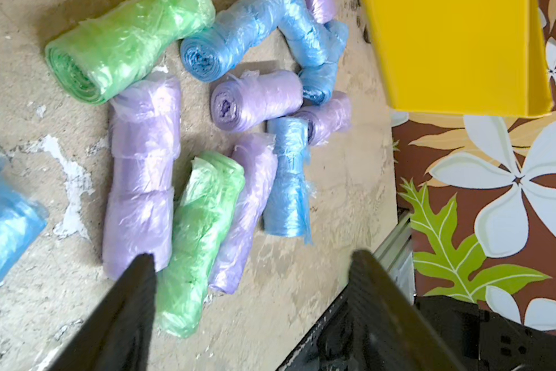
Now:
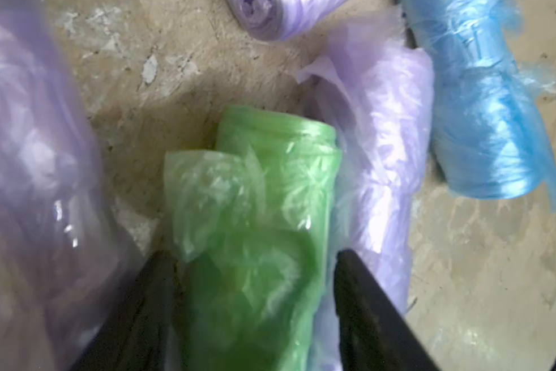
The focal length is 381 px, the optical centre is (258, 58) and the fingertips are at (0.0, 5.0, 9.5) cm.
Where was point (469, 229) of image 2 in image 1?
[266, 260]
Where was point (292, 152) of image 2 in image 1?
[231, 173]
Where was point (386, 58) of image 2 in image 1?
[265, 153]
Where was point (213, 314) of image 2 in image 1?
[188, 229]
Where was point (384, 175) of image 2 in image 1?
[254, 199]
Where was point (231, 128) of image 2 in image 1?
[208, 158]
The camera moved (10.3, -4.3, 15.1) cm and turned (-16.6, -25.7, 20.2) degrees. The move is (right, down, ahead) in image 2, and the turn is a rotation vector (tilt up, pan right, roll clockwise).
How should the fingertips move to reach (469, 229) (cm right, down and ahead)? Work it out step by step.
Match in image 1: (266, 260)
Lens distortion: small, but non-square pixels can throw off triangulation
Depth by eye ≈ 18.1 cm
Right of the camera ≈ 10.0 cm
Down from the camera ≈ 7.6 cm
From the fingertips = (right, down, depth) - fingertips = (10.0, 7.6, 18.1) - (0.0, 5.0, 9.5) = (10.0, 2.6, 8.6) cm
Is that point where the fingertips would close? no
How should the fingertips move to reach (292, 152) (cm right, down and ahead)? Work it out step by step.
Match in image 1: (231, 173)
Lens distortion: small
With the camera's turn undone = (231, 173) rotated by (16.6, 25.7, -20.2) degrees = (429, 35)
Parallax in x = 429 - 292 = 137 px
Pixels from centre = 429 - 258 = 171 px
Depth = (focal length × move right - pixels from centre × move ahead) / parallax = (381 × 10.3 - 171 × 15.1) / 137 = (3924.3 - 2582.1) / 137 = 1342.2 / 137 = 9.8 cm
Right of the camera ≈ 0.9 cm
Down from the camera ≈ 2.2 cm
From the fingertips = (right, down, depth) - fingertips = (0.9, 2.2, 9.8) - (0.0, 5.0, 9.5) = (0.9, -2.8, 0.3) cm
Is that point where the fingertips would close? no
